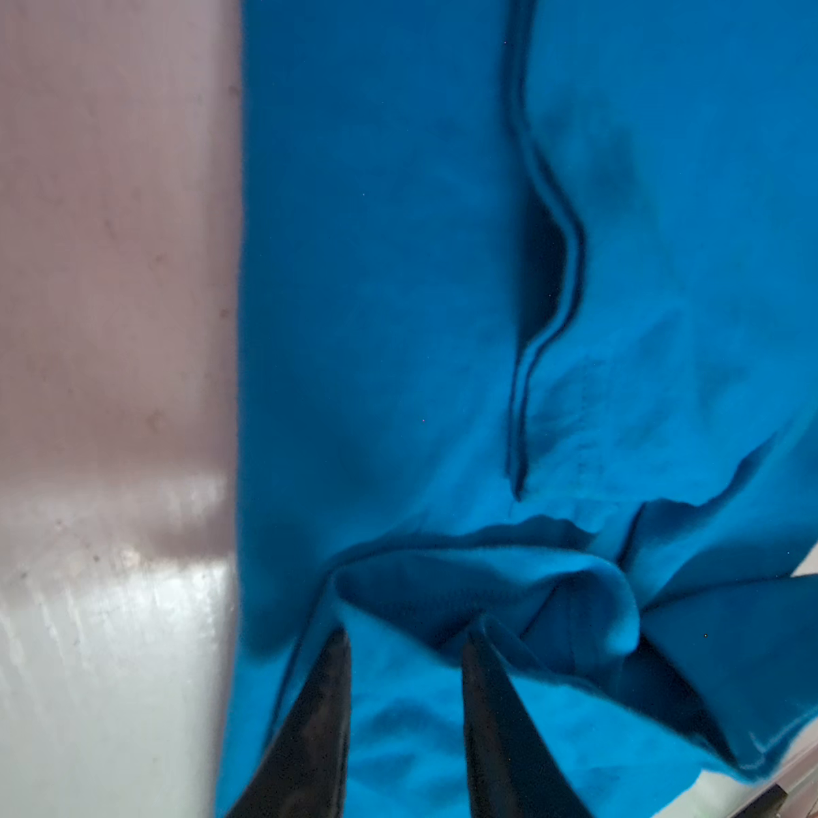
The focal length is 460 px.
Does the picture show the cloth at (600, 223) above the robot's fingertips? Yes.
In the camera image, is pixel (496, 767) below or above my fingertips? In the camera image, pixel (496, 767) is below the fingertips.
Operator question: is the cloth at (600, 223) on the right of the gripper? Yes.
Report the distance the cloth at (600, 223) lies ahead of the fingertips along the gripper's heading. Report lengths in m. That'd be 0.013 meters.
